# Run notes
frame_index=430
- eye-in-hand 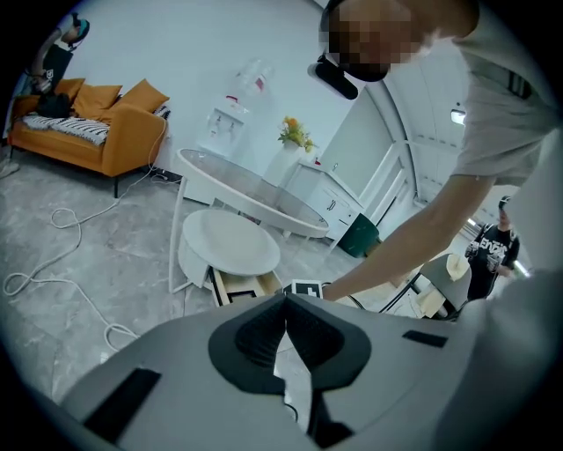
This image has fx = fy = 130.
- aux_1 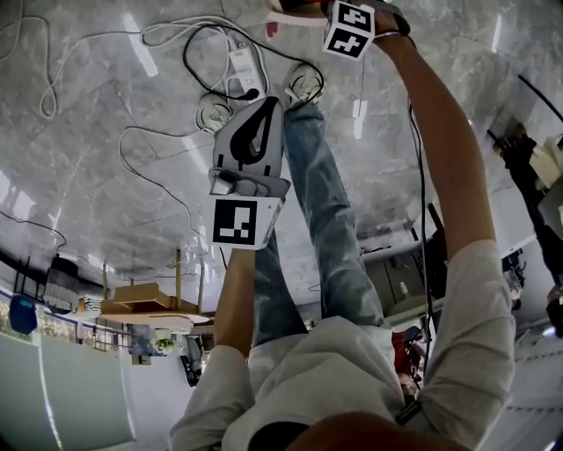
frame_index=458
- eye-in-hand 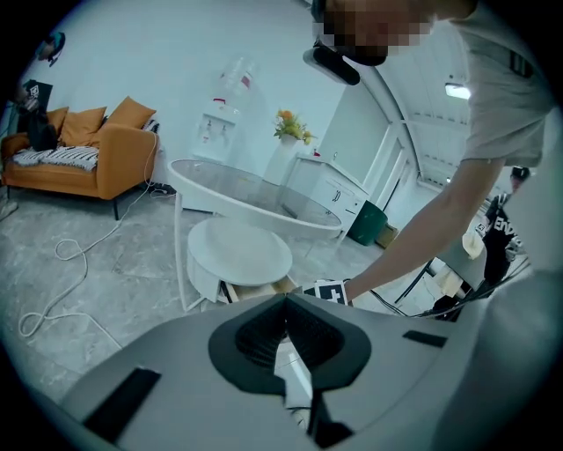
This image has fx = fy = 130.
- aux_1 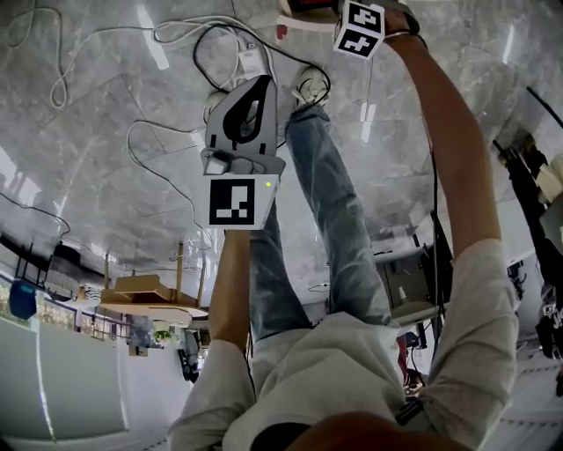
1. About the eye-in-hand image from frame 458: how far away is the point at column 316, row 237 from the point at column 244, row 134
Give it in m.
1.31
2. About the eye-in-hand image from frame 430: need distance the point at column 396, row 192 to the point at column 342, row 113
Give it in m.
2.93
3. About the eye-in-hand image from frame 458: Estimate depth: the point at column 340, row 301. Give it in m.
0.21
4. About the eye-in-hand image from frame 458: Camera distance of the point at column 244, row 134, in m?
1.09
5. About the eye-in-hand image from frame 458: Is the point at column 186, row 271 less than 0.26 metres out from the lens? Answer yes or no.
No.
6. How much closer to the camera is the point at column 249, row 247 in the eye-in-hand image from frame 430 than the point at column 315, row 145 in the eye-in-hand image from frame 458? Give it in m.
0.79
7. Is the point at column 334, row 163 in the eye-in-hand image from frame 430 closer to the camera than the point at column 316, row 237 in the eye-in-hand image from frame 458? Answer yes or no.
No.
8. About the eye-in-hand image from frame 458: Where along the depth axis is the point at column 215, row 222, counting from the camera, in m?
0.59
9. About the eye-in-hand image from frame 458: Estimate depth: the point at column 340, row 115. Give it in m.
1.44
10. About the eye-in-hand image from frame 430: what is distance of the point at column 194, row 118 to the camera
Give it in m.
0.85
